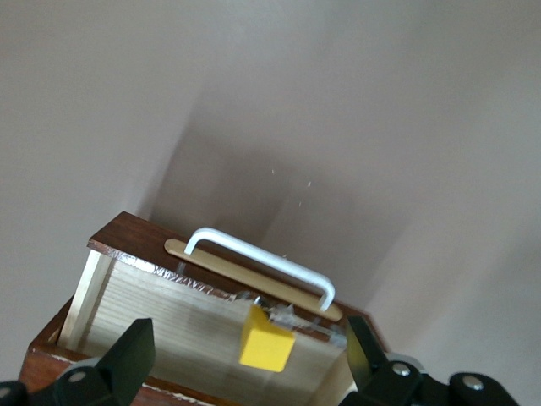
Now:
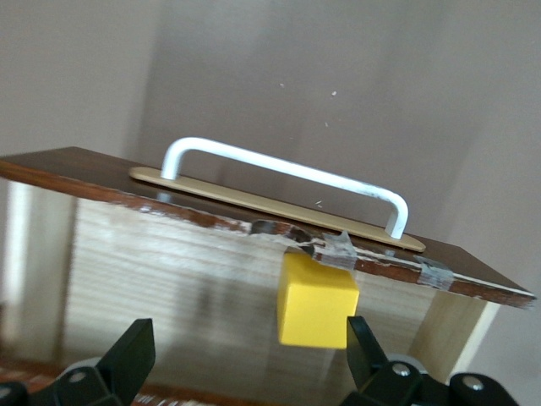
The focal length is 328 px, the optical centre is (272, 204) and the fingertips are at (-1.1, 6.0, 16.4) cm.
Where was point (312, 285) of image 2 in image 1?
[266, 332]
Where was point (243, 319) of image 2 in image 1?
[216, 339]
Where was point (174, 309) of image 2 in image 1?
[171, 326]
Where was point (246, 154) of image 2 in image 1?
[239, 246]
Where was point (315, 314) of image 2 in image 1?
[265, 349]
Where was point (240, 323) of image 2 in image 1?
[214, 342]
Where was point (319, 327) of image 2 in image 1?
[266, 357]
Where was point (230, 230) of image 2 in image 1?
[222, 299]
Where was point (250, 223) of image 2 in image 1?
[235, 295]
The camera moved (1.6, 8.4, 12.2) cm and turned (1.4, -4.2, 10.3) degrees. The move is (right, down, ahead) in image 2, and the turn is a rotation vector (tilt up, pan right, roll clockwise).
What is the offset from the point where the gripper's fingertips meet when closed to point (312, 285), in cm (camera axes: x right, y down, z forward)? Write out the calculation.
Same point in image 1: (266, 332)
Lens distortion: small
Without the rotation = (266, 332) rotated by (-1.4, 4.2, -10.3) degrees = (314, 339)
Disparity in y = 339 - 285 = 54 px
Pixels from centre = 339 - 204 = 135 px
Depth = (focal length * move down - pixels from centre * move ahead) / disparity = (328 * 8.4 - 135 * 12.2) / 54 = (2755.2 - 1647) / 54 = 1108.2 / 54 = 20.5 cm
Right of the camera = (x - centre x) * depth / focal length = (312 - 272) * 20.5 / 328 = 2.5 cm
Down from the camera = (y - centre y) * depth / focal length = (285 - 204) * 20.5 / 328 = 5.1 cm
From the fingertips = (right, down, depth) - fingertips = (2.5, 5.1, 20.5) - (-1.1, 6.0, 16.4) = (3.6, -0.9, 4.1) cm
Between the fingers? no
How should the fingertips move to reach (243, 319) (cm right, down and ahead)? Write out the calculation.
Same point in image 1: (216, 339)
Lens distortion: small
Without the rotation = (216, 339) rotated by (-1.4, 4.2, -10.3) degrees = (266, 353)
Disparity in y = 353 - 319 = 34 px
Pixels from centre = 353 - 204 = 149 px
Depth = (focal length * move down - pixels from centre * move ahead) / disparity = (328 * 8.4 - 149 * 12.2) / 34 = (2755.2 - 1817.8) / 34 = 937.4 / 34 = 27.6 cm
Right of the camera = (x - centre x) * depth / focal length = (243 - 272) * 27.6 / 328 = -2.4 cm
Down from the camera = (y - centre y) * depth / focal length = (319 - 204) * 27.6 / 328 = 9.7 cm
From the fingertips = (right, down, depth) - fingertips = (-2.4, 9.7, 27.6) - (-1.1, 6.0, 16.4) = (-1.3, 3.7, 11.2) cm
Between the fingers? no
